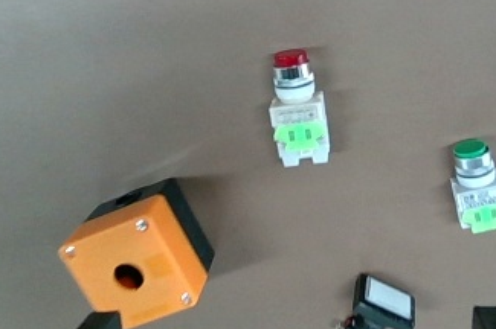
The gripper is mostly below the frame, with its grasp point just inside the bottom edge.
- the green-tipped button at pixel (x=467, y=150) relative offset (hand frame): right 4.0 inches, then up 0.1 inches, then forward 10.3 inches
- fingertip-to-orange box at pixel (x=139, y=256) distance: 10.8 inches
